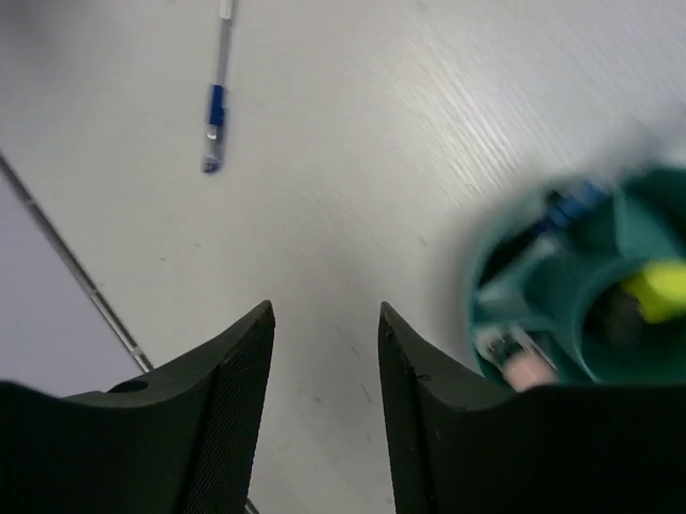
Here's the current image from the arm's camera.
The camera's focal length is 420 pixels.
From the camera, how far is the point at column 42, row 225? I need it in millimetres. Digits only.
358
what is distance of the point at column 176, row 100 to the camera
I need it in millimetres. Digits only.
322
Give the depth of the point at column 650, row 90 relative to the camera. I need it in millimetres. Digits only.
264
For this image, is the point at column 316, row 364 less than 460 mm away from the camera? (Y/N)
Y
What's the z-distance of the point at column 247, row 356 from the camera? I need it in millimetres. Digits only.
104
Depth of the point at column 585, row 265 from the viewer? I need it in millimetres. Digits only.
201
